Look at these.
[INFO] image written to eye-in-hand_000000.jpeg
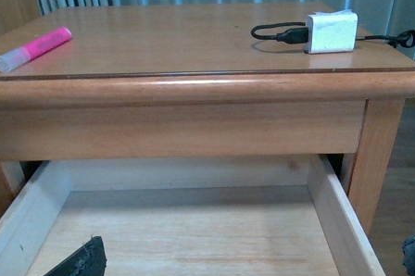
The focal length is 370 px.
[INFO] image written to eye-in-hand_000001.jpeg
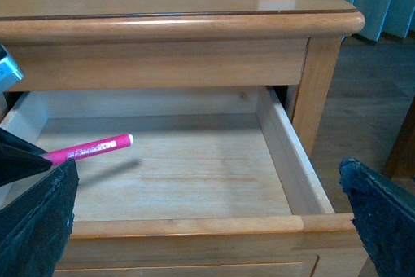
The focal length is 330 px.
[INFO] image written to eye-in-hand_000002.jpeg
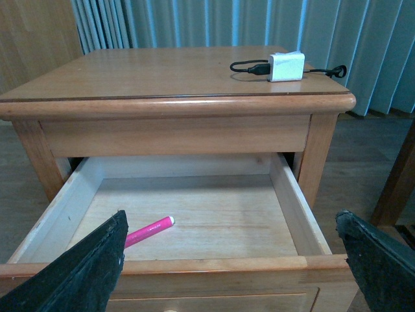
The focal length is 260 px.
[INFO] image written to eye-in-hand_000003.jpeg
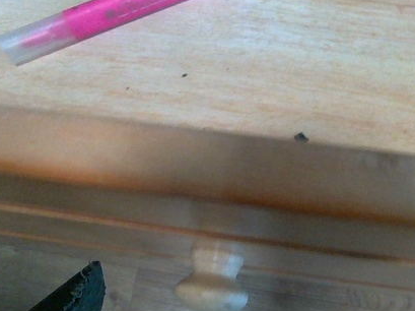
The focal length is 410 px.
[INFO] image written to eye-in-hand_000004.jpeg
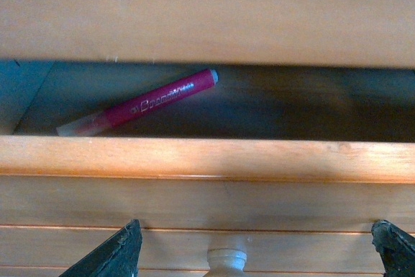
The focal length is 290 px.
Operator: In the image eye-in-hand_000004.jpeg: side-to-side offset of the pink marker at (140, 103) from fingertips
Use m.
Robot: left by 0.076 m
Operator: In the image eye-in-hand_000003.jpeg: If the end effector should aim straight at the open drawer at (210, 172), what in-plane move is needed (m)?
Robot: left by 0.011 m, up by 0.034 m
